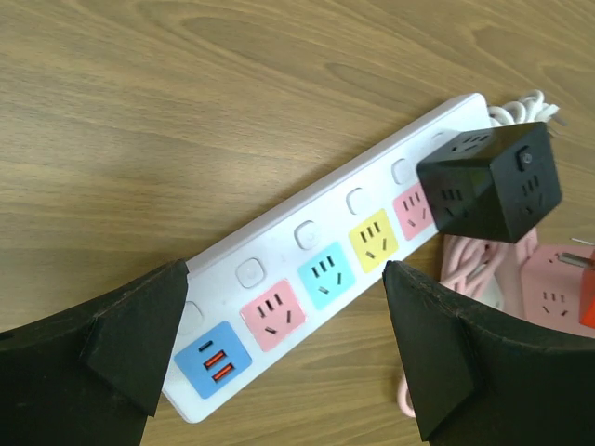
Input: If the picture were mirrored horizontally, on which side of the black adapter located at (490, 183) would the white power strip show up, left or right?
Output: Right
Input: Which way, left or right, would the white power strip travel in the picture if someone kicked it straight at the black adapter?
Output: Right
Input: If you index the photo as a matrix with rows counted from the top, does the black adapter sit in a later row than the white power strip?
Output: No
